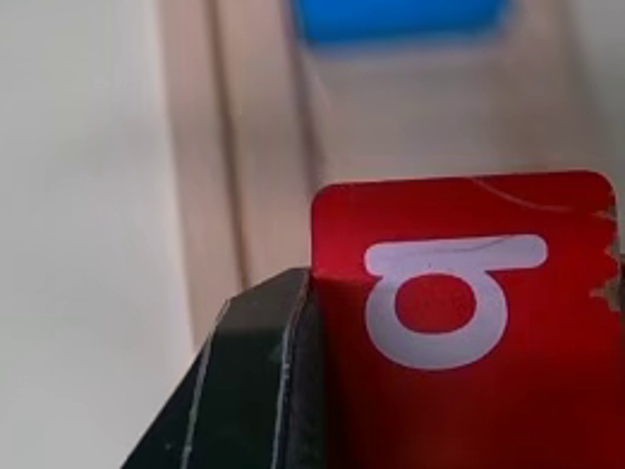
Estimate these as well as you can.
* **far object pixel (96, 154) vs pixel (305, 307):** Pixel (96, 154)
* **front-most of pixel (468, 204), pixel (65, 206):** Pixel (468, 204)
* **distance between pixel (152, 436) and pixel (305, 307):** 24 millimeters
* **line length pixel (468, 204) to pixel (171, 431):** 43 millimeters
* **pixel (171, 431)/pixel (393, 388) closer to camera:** Pixel (171, 431)
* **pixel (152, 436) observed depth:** 71 millimeters
